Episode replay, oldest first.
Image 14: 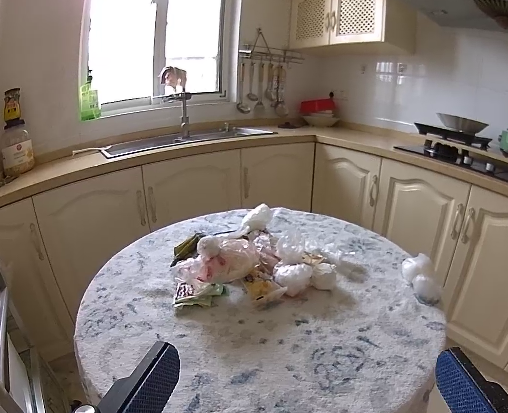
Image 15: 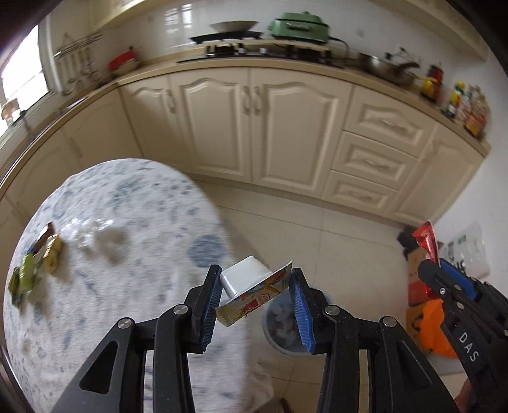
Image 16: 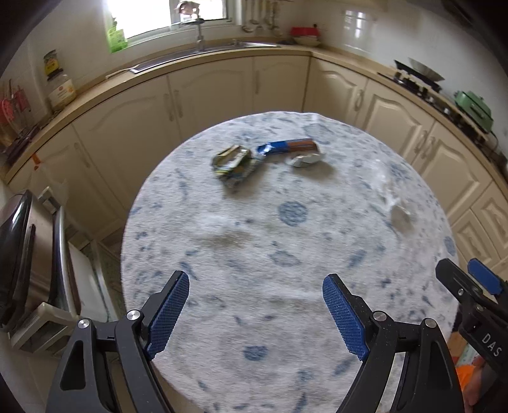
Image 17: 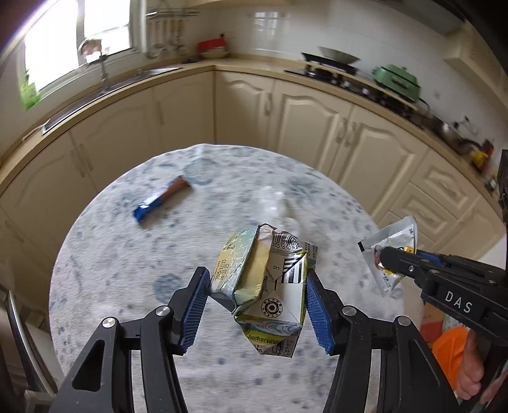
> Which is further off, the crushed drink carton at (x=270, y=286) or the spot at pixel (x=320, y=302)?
crushed drink carton at (x=270, y=286)
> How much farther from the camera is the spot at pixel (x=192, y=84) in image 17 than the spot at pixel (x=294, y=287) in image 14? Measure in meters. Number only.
0.44
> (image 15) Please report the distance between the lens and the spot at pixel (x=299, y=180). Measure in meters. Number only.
1.03
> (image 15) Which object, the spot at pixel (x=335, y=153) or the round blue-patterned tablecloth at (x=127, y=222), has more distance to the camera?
spot at pixel (x=335, y=153)
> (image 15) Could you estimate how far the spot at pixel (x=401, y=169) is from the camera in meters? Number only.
0.73
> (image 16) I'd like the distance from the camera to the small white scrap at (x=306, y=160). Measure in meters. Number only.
0.29
